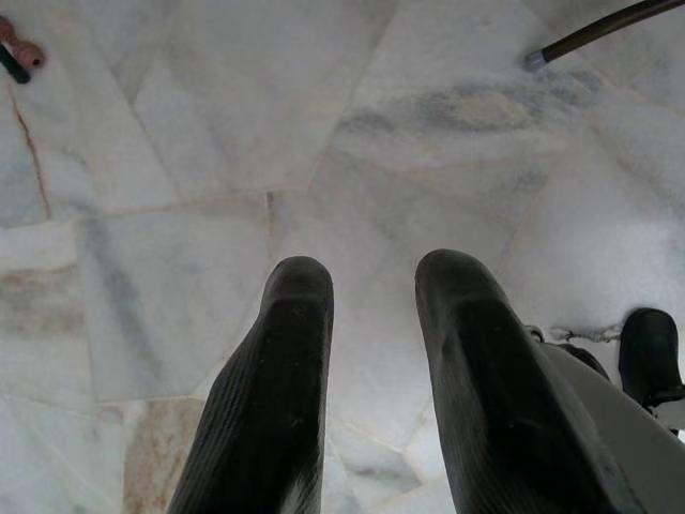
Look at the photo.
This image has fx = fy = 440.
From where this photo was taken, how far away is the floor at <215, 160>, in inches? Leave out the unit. 27.1
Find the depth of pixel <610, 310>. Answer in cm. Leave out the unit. 60.4
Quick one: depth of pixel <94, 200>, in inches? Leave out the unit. 28.3
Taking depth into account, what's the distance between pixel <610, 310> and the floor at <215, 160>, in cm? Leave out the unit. 62.3
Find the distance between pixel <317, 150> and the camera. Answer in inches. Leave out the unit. 26.2
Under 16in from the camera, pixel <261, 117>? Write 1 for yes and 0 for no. 0
